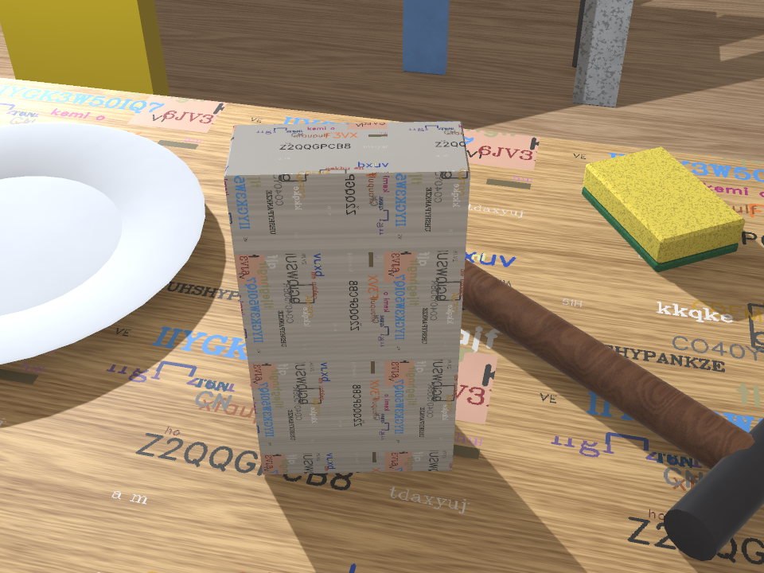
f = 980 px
[request] What's the distance from my viewpoint to the spot at (x=108, y=158), in millimetres?
[reply] about 674 millimetres
[request] What's the distance from my viewpoint to the box at (x=351, y=290), in millimetres?
[reply] about 401 millimetres
[request] What's the distance from my viewpoint to the sponge at (x=661, y=208), in millimetres?
[reply] about 601 millimetres
[request] What's the distance from my viewpoint to the spot at (x=691, y=60), in millimetres?
[reply] about 2735 millimetres
